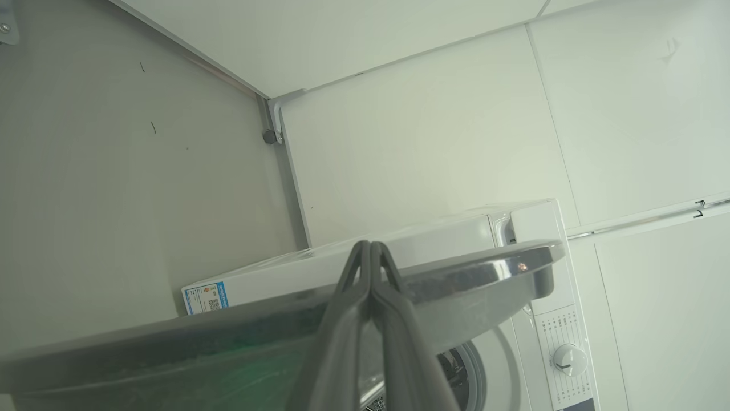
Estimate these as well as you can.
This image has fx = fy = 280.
Measured from the camera, the point at [518, 224] is 16.6 inches away.
The vector from the point at [518, 224] to the point at [482, 236] has a length of 3.5 inches.
Relative to the camera, the point at [482, 236] sits at a depth of 14.8 inches.
